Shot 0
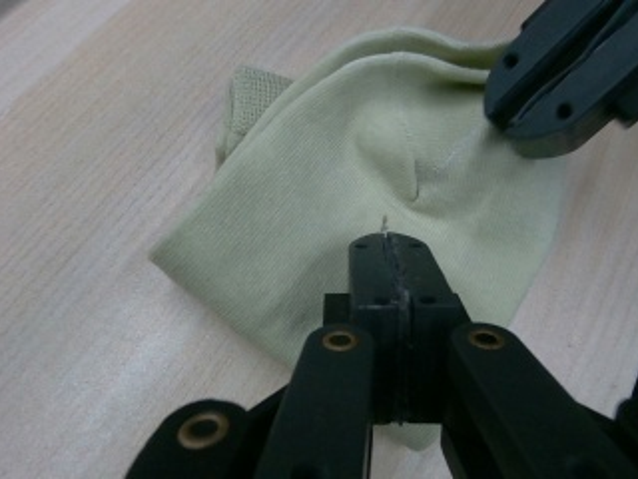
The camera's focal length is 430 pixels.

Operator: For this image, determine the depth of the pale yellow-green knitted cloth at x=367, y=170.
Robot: 111 mm
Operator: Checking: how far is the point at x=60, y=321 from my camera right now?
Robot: 113 mm
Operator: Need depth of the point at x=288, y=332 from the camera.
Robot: 102 mm
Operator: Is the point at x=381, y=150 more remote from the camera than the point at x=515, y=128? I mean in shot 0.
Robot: yes
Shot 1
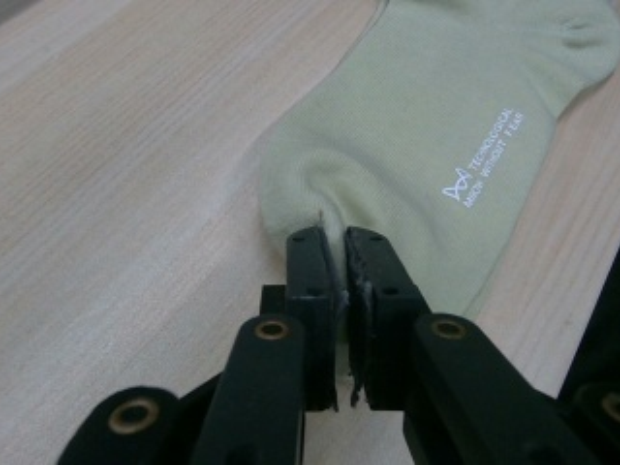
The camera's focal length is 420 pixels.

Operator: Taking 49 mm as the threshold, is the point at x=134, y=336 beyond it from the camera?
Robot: yes
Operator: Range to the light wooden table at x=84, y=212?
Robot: 121 mm
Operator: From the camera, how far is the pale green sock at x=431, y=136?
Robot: 151 mm
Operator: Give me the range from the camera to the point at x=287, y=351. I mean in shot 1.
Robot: 62 mm
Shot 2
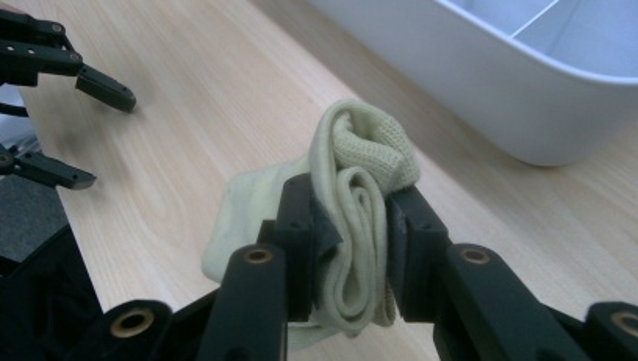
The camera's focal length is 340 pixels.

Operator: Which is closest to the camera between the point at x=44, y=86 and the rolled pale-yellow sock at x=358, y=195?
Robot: the rolled pale-yellow sock at x=358, y=195
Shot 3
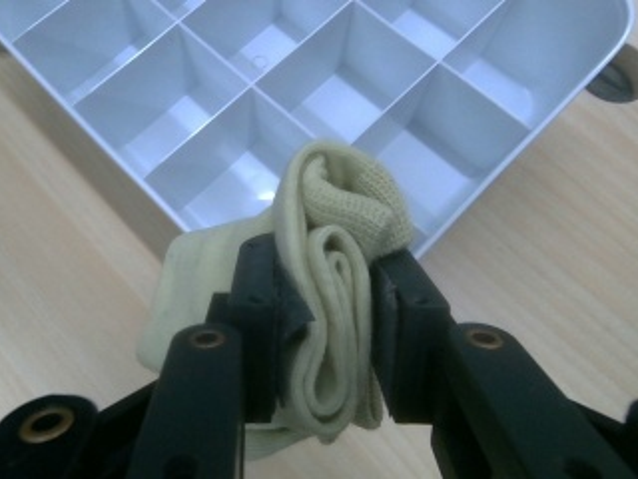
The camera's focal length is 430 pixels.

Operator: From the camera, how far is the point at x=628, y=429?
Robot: 61 mm
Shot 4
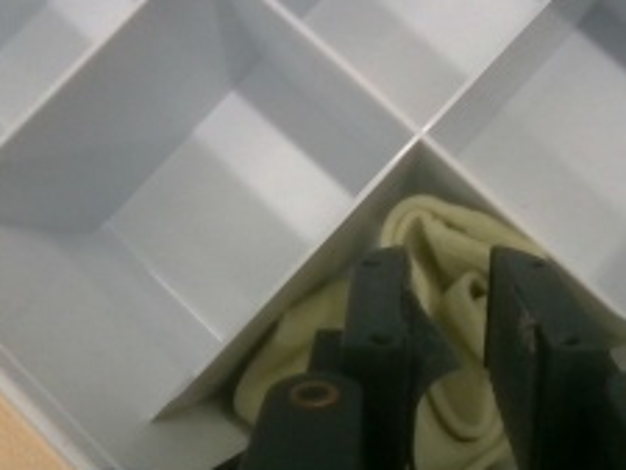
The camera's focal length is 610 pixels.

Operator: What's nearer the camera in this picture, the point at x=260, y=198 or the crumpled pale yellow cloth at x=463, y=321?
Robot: the crumpled pale yellow cloth at x=463, y=321
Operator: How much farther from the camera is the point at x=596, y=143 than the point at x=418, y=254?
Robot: 51 mm
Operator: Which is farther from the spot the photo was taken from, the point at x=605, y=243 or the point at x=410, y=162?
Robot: the point at x=605, y=243
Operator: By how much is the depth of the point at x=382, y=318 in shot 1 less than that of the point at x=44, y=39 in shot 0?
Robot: 65 mm
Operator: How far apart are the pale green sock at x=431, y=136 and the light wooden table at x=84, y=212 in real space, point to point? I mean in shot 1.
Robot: 117 mm
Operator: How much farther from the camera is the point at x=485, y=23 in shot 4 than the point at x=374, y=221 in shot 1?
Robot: 56 mm
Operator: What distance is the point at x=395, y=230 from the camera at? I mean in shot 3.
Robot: 96 mm
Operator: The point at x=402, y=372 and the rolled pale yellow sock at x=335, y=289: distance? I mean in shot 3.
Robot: 20 mm
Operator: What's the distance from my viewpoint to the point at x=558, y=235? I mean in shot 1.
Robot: 144 mm
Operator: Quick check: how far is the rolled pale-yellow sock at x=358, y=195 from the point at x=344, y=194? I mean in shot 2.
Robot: 4 mm
